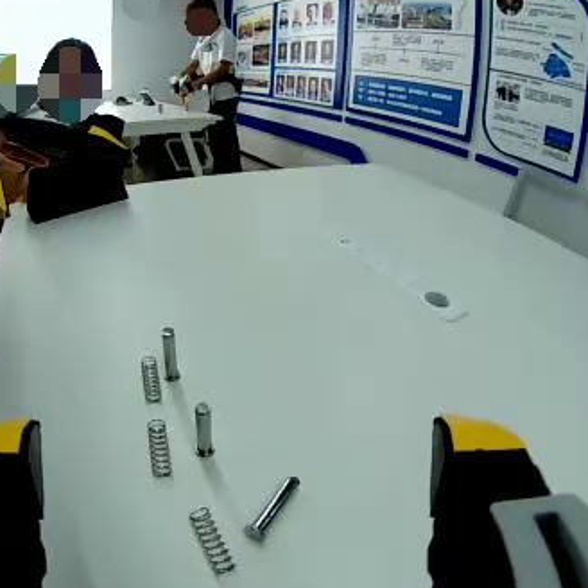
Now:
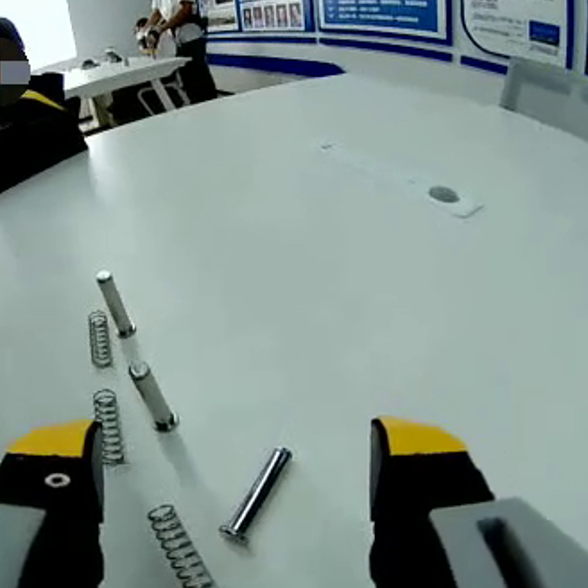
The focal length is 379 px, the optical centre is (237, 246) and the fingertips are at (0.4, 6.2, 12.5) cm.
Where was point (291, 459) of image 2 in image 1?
[298, 485]
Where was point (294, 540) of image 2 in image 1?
[298, 541]
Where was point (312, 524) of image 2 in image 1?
[311, 531]
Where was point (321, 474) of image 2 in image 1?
[320, 497]
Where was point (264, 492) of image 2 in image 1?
[278, 506]
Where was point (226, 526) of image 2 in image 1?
[249, 526]
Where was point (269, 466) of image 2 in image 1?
[282, 488]
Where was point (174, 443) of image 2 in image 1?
[211, 465]
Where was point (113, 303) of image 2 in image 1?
[169, 353]
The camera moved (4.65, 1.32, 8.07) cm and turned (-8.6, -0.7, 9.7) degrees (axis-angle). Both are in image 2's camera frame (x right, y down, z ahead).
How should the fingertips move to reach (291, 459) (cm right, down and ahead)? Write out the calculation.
Match in image 1: (298, 485)
Lens distortion: too large to triangulate
Depth by eye ≈ 18.8 cm
Right of the camera ≈ 3.0 cm
Down from the camera ≈ 12.0 cm
Offset = (right, down, depth) - fingertips = (3.0, 12.0, 18.8) - (0.4, 6.2, 12.5) = (2.6, 5.8, 6.3) cm
Would the fingertips close on that exact spot? no
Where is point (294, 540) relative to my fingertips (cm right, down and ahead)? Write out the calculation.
Match in image 1: (298, 541)
Lens distortion: too large to triangulate
Depth by eye ≈ 14.7 cm
Right of the camera ≈ 2.9 cm
Down from the camera ≈ 14.8 cm
Offset = (right, down, depth) - fingertips = (2.9, 14.8, 14.7) - (0.4, 6.2, 12.5) = (2.5, 8.6, 2.2) cm
Would the fingertips close on that exact spot? no
